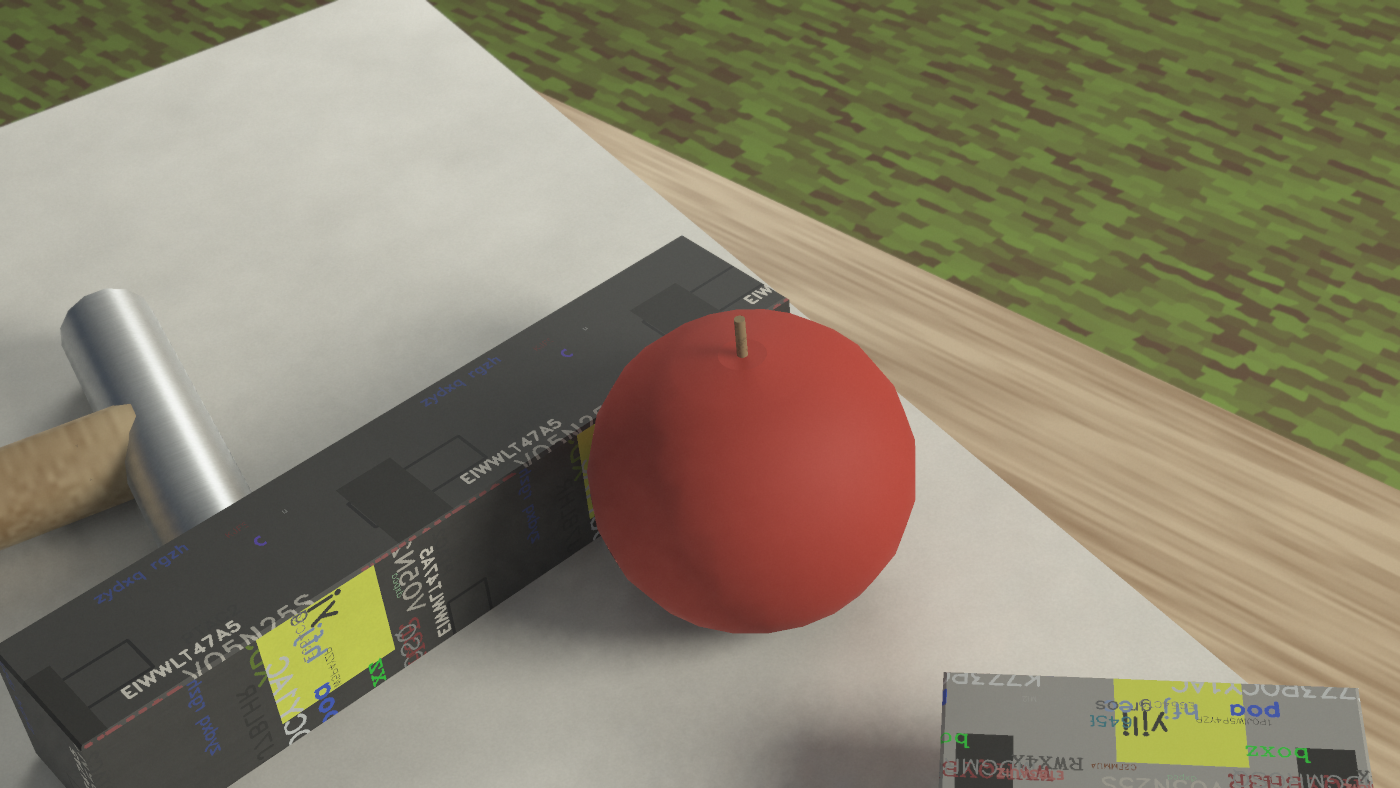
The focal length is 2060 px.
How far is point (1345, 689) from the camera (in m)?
0.436
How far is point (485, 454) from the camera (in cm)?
49.8
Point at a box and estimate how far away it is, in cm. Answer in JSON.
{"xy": [350, 553], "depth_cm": 47.5}
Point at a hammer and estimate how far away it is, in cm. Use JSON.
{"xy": [124, 436], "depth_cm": 53.5}
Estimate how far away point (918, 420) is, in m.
0.551
